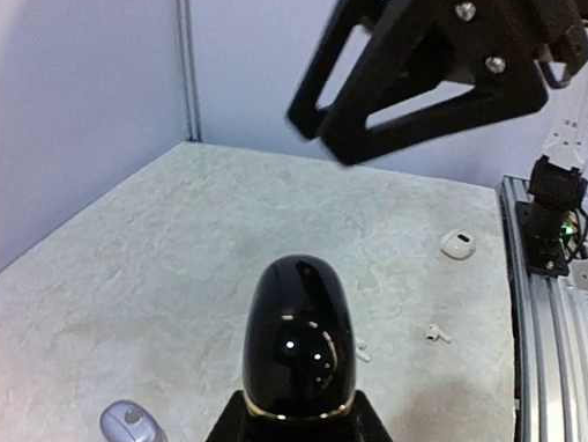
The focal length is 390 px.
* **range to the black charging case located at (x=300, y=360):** 2.9 in
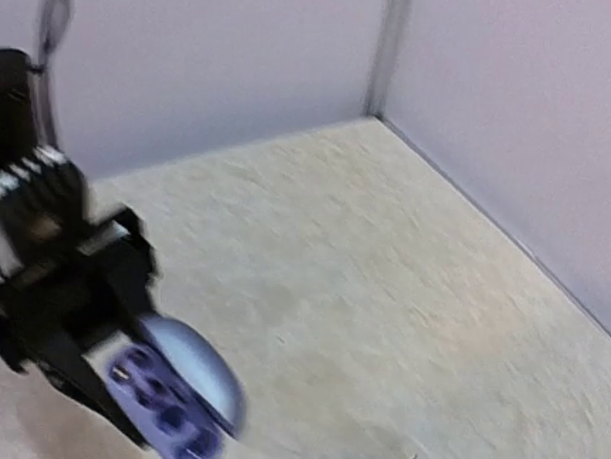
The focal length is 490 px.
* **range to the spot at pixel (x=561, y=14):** 20.2 in
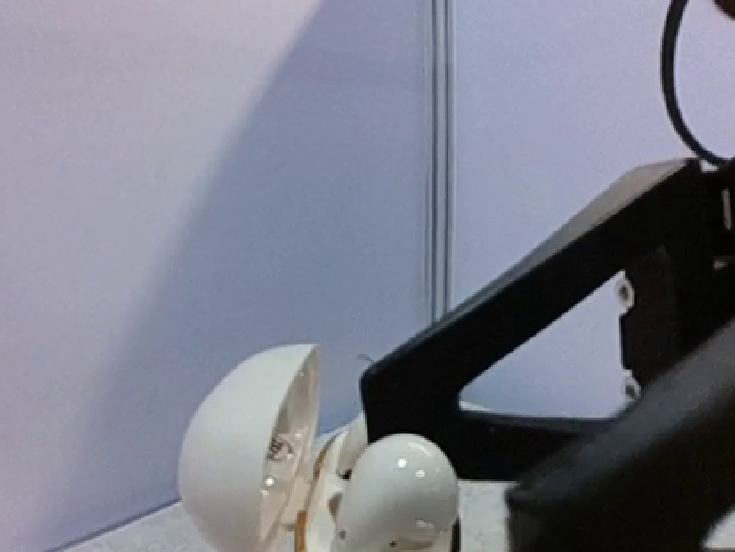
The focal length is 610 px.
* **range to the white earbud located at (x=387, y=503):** 2.8 in
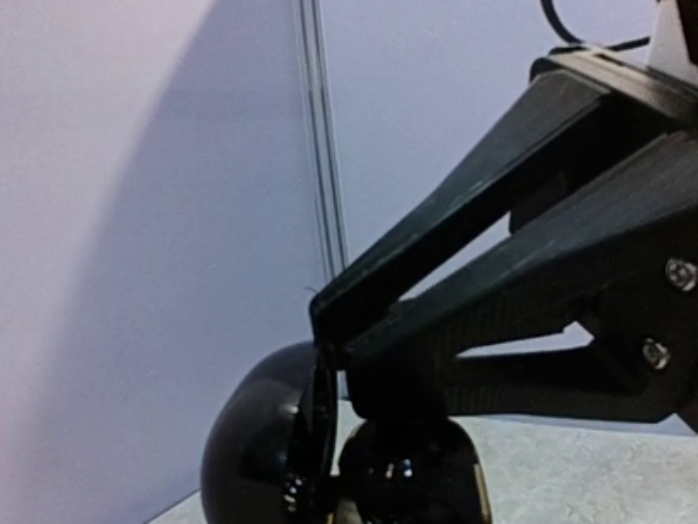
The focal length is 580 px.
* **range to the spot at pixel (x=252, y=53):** 33.0 in
